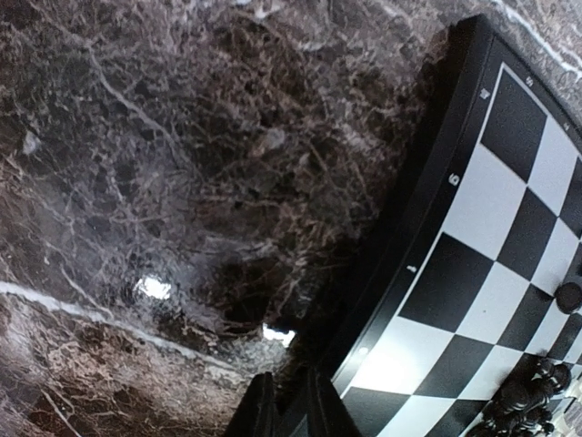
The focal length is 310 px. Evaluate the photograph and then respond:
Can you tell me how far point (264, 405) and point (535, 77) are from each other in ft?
0.470

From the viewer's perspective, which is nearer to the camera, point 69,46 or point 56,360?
point 69,46

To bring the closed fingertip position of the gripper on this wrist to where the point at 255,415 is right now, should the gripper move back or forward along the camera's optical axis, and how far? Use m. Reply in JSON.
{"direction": "back", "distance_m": 0.027}

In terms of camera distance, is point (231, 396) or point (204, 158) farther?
point (231, 396)

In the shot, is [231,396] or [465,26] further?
[231,396]

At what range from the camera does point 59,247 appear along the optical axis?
0.091 m

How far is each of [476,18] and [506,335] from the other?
130 mm

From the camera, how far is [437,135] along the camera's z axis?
0.088 metres

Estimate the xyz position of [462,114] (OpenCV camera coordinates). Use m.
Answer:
(0.057, -0.033, 0.084)

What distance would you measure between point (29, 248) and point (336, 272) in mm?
114

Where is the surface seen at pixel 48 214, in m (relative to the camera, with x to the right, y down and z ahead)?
(-0.082, -0.002, 0.088)

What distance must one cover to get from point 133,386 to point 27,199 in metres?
0.085

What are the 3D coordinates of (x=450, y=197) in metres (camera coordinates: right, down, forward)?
(0.053, -0.007, 0.089)

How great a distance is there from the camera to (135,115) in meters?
0.086

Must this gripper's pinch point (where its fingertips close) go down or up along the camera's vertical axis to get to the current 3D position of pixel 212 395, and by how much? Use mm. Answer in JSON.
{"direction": "down", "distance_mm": 19}

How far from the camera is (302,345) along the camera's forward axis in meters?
0.113

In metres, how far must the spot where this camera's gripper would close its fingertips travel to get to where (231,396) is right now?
0.038

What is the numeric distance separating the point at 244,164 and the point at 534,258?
0.404 feet

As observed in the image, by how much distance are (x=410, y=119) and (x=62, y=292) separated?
141 mm

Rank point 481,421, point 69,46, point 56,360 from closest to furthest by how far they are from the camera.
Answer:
point 69,46
point 56,360
point 481,421

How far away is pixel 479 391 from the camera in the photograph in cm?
11.6

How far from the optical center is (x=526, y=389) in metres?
0.116

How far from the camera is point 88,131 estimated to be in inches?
3.32

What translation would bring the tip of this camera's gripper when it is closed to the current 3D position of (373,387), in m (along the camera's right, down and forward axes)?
(0.031, 0.009, 0.010)

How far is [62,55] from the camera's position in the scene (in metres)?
0.076

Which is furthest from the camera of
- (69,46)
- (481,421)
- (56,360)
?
(481,421)

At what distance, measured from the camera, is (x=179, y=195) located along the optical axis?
0.307 ft
